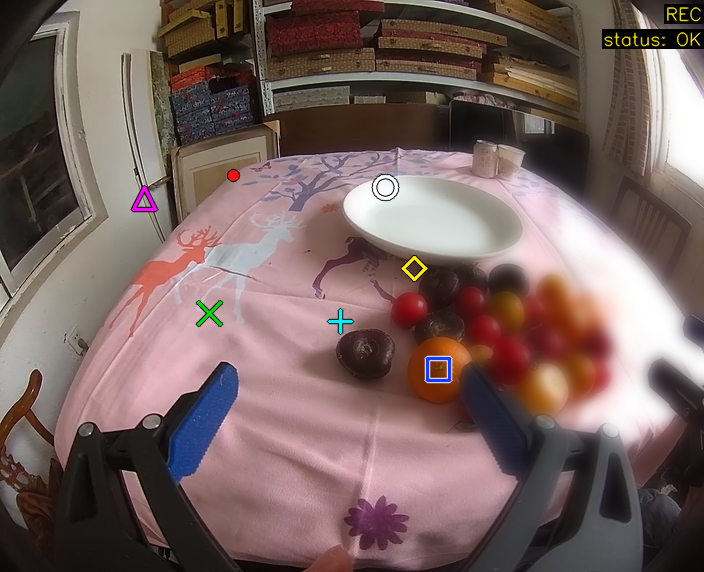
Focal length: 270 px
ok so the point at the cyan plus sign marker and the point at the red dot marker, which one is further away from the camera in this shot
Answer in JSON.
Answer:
{"result": "point at the red dot marker"}
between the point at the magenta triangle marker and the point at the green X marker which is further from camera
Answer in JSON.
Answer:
{"result": "point at the magenta triangle marker"}
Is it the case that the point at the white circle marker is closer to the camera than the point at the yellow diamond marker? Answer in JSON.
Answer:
{"result": false}
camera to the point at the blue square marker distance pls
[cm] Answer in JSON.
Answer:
{"result_cm": 16}
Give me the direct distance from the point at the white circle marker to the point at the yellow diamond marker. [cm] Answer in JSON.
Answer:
{"result_cm": 19}
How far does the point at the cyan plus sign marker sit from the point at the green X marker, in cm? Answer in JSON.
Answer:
{"result_cm": 14}
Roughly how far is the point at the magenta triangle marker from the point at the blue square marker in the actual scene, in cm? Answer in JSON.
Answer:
{"result_cm": 158}
